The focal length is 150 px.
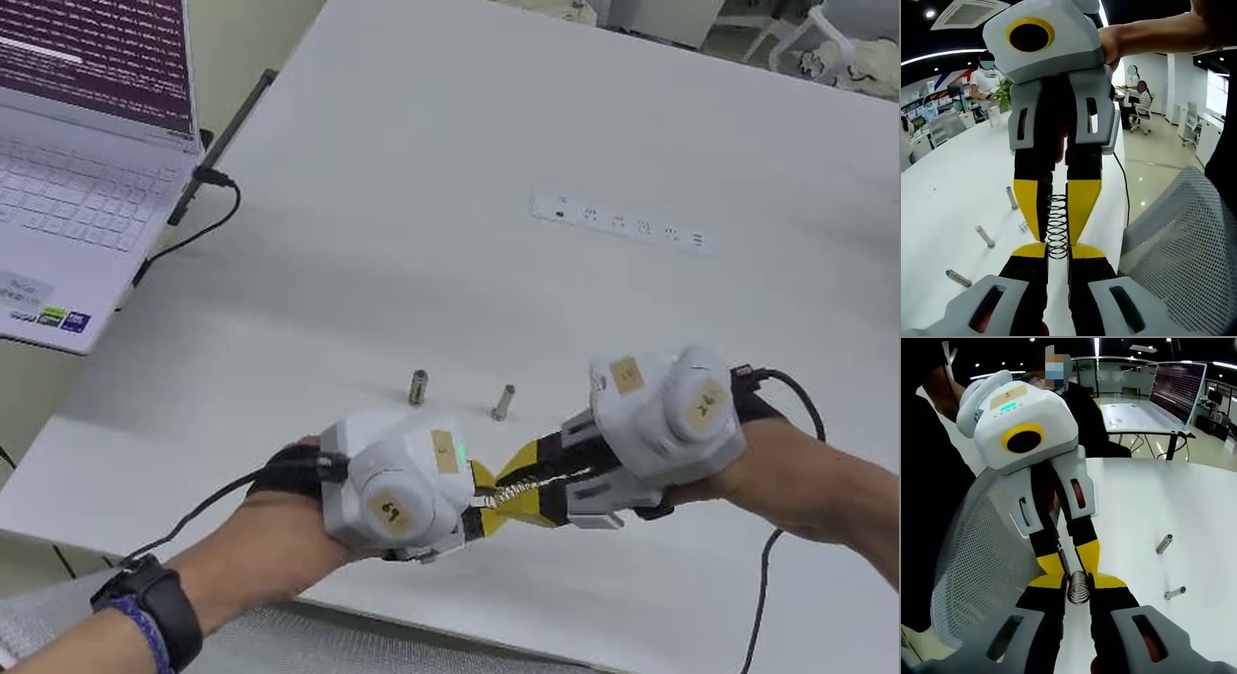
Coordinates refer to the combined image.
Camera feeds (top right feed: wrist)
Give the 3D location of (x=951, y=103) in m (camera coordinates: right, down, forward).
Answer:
(-3.954, -2.292, 3.487)

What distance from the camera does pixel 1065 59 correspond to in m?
0.08

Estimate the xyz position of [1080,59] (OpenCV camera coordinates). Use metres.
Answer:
(0.009, -0.074, 0.081)

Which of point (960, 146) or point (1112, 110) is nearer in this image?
point (1112, 110)

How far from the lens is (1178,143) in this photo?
2591 millimetres

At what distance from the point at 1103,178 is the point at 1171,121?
461.2cm

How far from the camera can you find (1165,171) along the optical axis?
5.741ft

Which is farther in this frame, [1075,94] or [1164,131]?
[1164,131]

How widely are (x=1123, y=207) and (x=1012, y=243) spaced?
236 millimetres

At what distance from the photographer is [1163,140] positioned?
263.9 centimetres

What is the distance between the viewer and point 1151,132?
9.974 ft

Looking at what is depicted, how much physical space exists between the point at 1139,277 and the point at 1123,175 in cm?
26.4

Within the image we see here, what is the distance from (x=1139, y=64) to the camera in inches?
150.30

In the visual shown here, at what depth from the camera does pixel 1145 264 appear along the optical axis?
198 millimetres

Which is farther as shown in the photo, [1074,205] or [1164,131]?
[1164,131]

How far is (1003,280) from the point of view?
0.05m

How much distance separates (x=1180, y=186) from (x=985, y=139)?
0.87 m
